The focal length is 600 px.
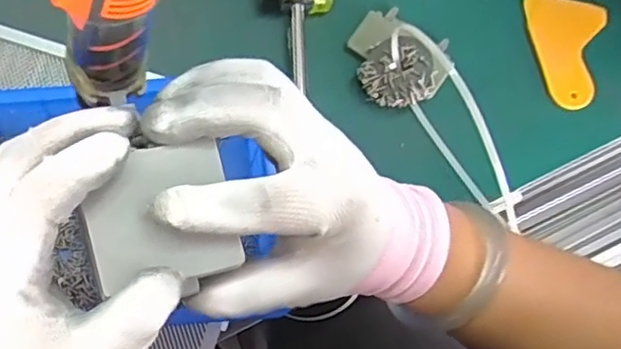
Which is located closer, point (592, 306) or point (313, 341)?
point (592, 306)

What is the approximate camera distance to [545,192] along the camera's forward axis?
1005 millimetres

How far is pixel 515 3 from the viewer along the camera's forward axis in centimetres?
60.7

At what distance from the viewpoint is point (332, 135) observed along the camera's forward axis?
0.291 meters

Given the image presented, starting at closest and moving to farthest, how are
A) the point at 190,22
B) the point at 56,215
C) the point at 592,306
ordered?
1. the point at 56,215
2. the point at 592,306
3. the point at 190,22

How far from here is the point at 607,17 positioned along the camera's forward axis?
615 mm

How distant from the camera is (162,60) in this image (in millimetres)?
539

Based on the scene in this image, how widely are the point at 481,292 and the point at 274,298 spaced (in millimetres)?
117

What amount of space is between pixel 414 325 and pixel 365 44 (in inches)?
10.92

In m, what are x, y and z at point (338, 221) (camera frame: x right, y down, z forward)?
(0.009, 0.021, 0.260)

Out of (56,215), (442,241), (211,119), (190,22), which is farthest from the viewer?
(190,22)

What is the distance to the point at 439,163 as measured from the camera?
0.551m

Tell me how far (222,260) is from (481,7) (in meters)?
0.439

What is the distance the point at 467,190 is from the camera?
1.783 feet

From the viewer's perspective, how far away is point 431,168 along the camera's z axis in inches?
21.68

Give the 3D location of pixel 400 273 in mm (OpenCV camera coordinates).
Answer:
(41, 50, 312)

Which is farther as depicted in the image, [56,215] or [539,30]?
[539,30]

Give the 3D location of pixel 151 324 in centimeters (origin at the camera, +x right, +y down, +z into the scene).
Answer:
(-6.1, 5.7, 21.7)

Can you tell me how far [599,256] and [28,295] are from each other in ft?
3.341

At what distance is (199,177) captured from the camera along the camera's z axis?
0.244 metres

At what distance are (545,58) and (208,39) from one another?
0.958ft

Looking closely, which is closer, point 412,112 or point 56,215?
point 56,215
